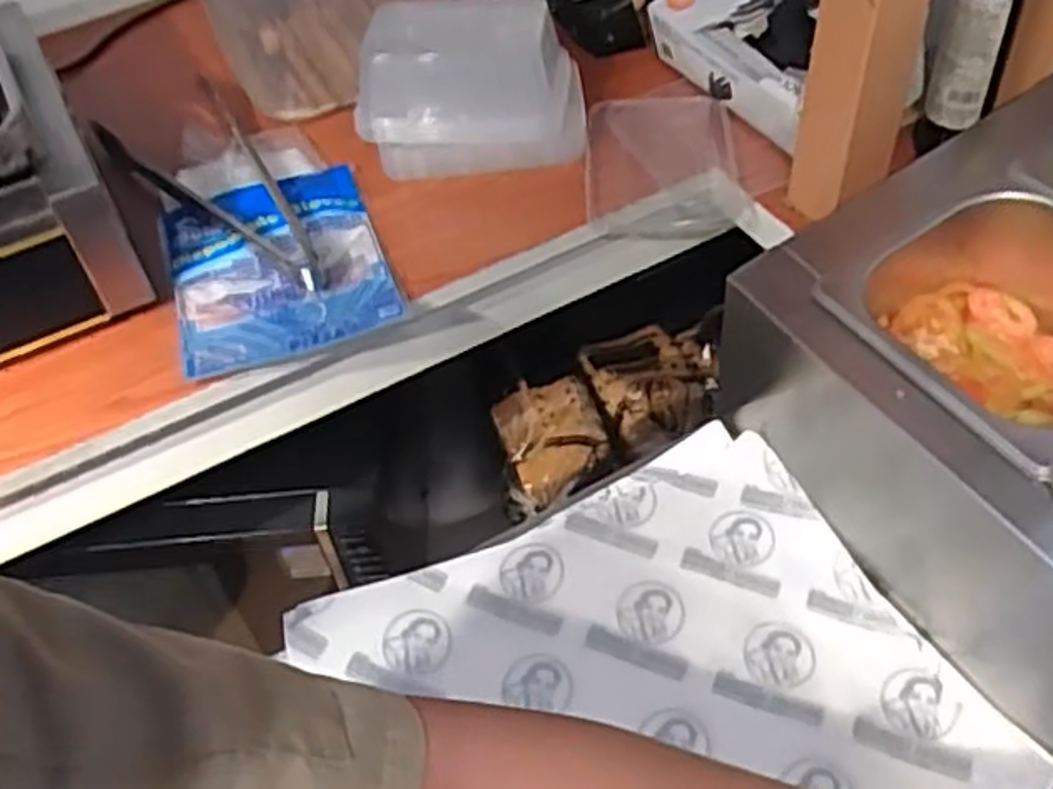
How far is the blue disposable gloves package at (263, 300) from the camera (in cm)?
75.9
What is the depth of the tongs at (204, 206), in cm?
80.8
